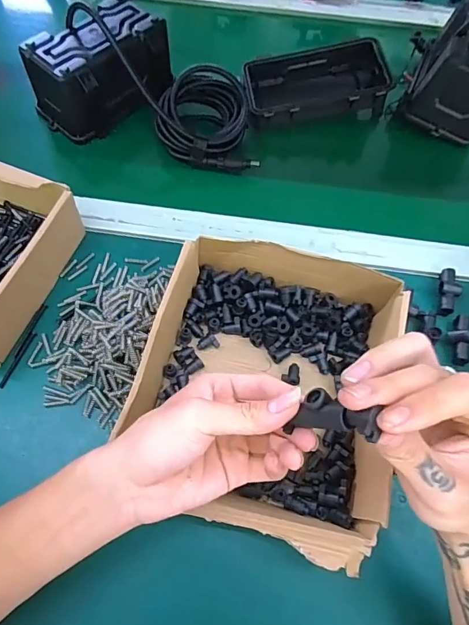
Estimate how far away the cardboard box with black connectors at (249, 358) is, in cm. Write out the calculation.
Endpoints: (334, 259), (233, 526)
True size ~ 25.0 cm
Size in pixels = sqrt((334 - 233)**2 + (526 - 259)**2) = 285 px
Focal length ~ 410 px
Distance from the camera = focal length * true size / size in pixels = 410 * 25.0 / 285 = 36.0 cm
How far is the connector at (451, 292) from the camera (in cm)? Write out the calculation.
Endpoints: (449, 268), (447, 315)
True size ~ 5.0 cm
Size in pixels = sqrt((449 - 447)**2 + (315 - 268)**2) = 47 px
Distance from the camera = focal length * true size / size in pixels = 410 * 5.0 / 47 = 43.6 cm
